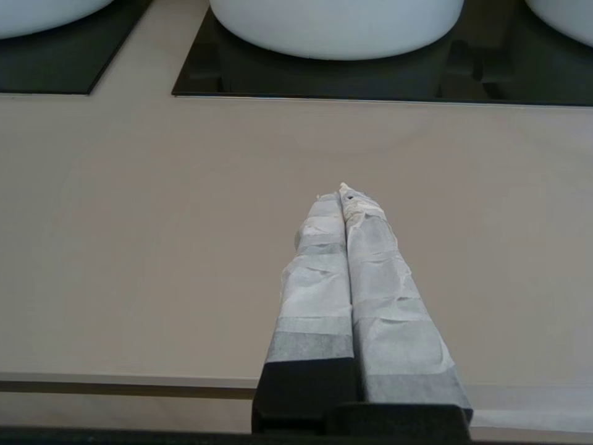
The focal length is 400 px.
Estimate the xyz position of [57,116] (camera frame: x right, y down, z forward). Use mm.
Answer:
(-217, -96, 367)

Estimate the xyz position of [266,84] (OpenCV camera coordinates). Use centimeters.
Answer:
(-2.8, -13.3, 38.3)

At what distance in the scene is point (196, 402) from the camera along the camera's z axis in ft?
0.686

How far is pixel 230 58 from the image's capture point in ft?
1.362

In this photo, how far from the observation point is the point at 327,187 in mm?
303

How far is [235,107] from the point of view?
365 mm

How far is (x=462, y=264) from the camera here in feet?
0.838

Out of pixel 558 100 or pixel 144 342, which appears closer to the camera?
pixel 144 342

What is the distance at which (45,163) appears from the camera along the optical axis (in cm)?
32.9

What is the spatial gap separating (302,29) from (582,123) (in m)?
0.269

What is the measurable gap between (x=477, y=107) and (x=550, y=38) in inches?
6.59

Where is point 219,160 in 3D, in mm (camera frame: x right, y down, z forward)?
(-62, -50, 324)

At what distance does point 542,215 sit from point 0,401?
1.163 feet

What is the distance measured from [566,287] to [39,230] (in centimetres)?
35.7

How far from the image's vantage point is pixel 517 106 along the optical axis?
35.3 cm

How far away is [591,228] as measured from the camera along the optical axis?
0.269 meters

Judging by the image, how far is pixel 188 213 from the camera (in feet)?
0.953

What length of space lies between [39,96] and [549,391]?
0.474m

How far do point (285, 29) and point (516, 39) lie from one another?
0.254m

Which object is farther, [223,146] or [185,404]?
[223,146]

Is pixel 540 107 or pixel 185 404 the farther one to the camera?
pixel 540 107
